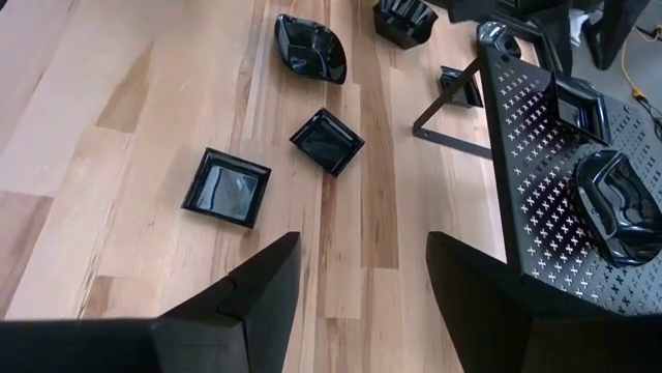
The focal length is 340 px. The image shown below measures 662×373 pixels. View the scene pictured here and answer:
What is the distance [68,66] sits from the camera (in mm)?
305

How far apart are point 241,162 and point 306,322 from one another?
15.6 centimetres

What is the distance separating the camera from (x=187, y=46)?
359 mm

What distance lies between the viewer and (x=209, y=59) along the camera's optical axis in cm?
36.3

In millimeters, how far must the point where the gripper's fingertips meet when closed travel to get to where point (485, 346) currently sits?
46

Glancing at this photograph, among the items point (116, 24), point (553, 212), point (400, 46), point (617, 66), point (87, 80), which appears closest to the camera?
point (553, 212)

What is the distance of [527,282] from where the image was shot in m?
0.07

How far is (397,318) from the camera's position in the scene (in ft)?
1.06

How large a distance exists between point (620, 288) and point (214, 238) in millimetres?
317

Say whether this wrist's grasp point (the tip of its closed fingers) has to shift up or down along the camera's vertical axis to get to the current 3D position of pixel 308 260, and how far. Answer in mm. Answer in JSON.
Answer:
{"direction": "down", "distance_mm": 51}

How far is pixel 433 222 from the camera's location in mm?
384

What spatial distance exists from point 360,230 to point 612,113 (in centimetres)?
29.5

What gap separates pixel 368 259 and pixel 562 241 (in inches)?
6.54

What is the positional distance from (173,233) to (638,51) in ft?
12.89

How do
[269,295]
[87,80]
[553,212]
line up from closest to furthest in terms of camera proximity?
[269,295] → [553,212] → [87,80]

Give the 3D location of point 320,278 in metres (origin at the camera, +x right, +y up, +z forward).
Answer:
(-0.016, -0.085, 0.312)

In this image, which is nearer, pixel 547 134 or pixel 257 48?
pixel 547 134

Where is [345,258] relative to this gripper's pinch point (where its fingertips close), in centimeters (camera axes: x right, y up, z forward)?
(-0.2, -5.2, 22.0)

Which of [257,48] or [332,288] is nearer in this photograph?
[332,288]

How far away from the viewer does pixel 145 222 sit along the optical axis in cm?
27.8

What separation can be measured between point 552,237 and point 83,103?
40.5 cm

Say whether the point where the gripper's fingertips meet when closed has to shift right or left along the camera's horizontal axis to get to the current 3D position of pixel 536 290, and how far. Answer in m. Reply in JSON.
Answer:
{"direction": "right", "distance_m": 0.029}

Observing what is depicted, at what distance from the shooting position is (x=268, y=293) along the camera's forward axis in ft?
0.23

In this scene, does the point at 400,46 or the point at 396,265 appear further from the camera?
the point at 400,46

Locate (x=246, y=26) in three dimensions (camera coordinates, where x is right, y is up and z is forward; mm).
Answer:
(-109, 192, 399)

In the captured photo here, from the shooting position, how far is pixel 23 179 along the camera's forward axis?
0.26 metres

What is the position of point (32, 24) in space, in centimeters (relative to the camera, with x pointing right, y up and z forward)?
(-28.4, 15.1, 30.9)
